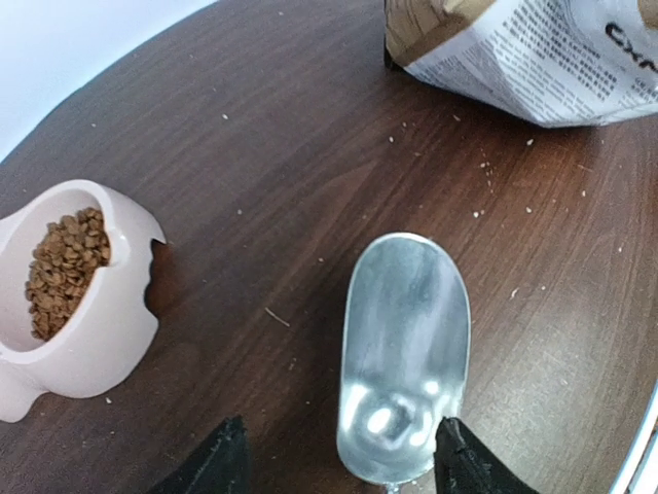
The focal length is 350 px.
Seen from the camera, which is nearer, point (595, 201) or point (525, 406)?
point (525, 406)

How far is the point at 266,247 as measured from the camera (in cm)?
22.5

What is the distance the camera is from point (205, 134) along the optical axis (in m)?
0.28

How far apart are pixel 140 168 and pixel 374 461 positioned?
28.9 cm

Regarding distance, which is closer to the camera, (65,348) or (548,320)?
(65,348)

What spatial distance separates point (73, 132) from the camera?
31.0 centimetres

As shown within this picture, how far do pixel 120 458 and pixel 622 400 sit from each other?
1.070ft

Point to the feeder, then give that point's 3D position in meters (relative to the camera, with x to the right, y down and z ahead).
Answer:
[93,340], at (-0.141, 0.047, 0.162)

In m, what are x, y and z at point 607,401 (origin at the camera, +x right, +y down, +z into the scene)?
(0.173, 0.093, 0.163)

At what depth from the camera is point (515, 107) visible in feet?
0.65

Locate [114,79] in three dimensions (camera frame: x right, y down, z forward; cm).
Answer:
(-29.7, -23.6, 35.3)

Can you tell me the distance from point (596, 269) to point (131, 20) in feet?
2.12

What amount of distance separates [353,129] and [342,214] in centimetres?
8.5

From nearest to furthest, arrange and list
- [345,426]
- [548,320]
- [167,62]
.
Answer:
[345,426]
[548,320]
[167,62]

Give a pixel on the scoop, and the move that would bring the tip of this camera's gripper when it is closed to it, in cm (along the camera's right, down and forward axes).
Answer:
(406, 340), offset (2.9, -1.7, 5.3)

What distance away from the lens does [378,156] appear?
255mm

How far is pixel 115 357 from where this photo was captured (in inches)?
6.97

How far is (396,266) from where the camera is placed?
0.15m

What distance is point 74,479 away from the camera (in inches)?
6.08
